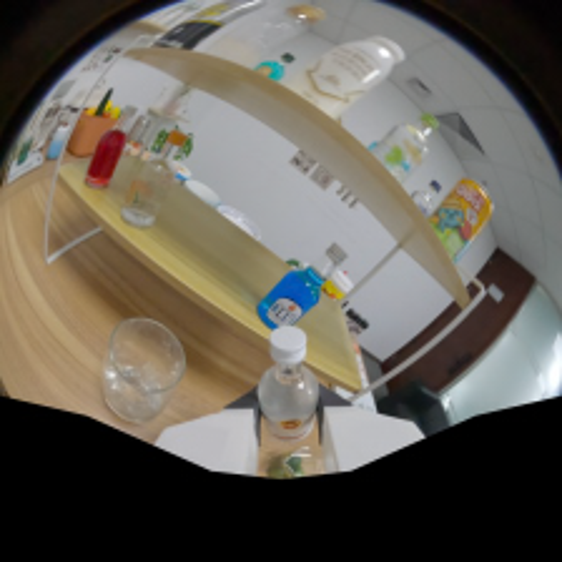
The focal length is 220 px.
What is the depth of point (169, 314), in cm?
32.4
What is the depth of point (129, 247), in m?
0.16
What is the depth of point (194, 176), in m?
1.78
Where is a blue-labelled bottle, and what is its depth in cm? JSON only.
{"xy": [292, 302], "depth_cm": 19.4}
